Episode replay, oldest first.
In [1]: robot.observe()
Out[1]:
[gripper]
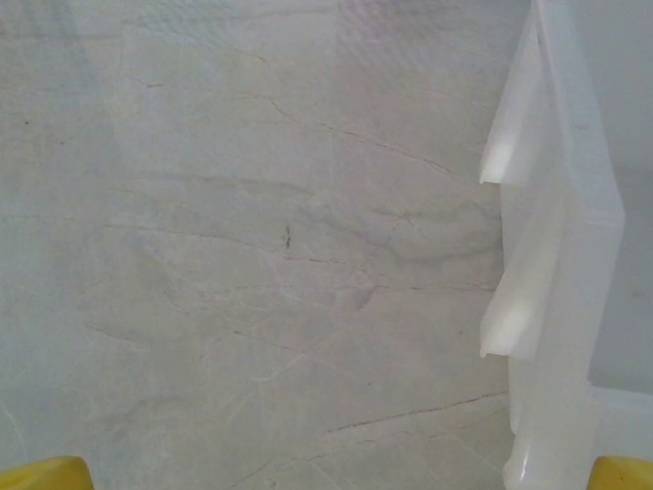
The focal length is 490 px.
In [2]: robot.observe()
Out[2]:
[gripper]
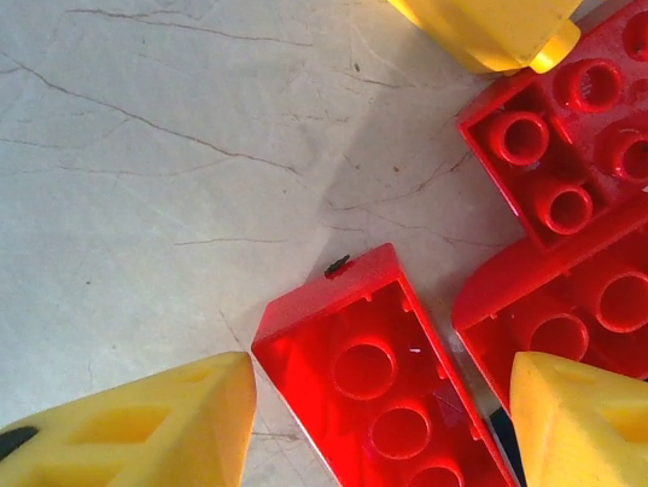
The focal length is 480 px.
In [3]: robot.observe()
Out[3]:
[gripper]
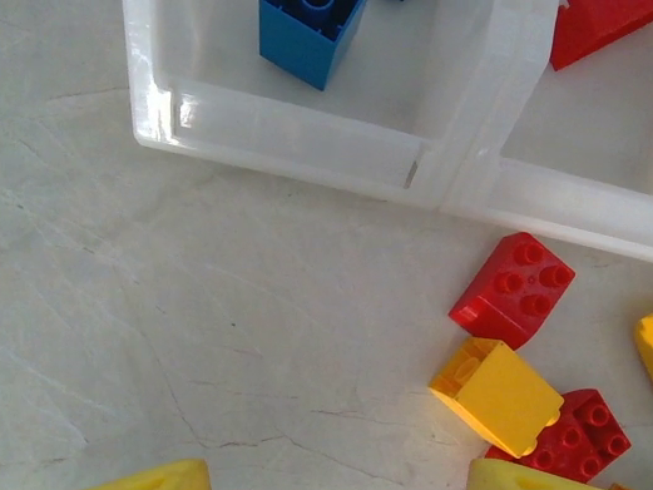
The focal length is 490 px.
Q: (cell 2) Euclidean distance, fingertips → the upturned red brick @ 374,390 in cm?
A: about 0.3cm
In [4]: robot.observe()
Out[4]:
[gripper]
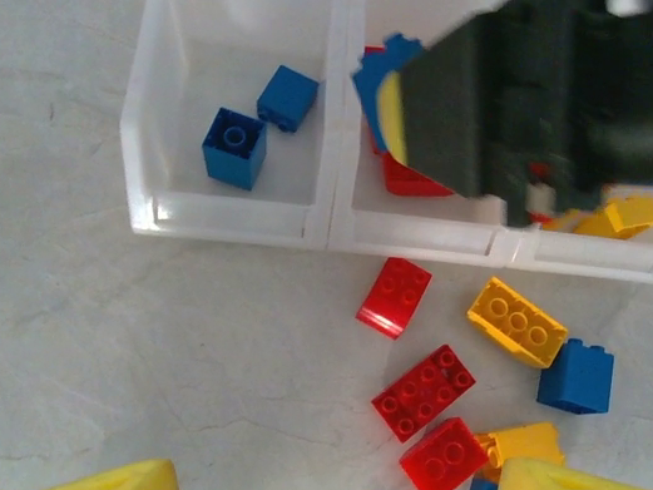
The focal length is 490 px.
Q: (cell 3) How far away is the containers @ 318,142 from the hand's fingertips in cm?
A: about 12.8cm
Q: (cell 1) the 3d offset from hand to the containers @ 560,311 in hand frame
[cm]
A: right: 4.7cm / up: 2.5cm / forward: 2.4cm
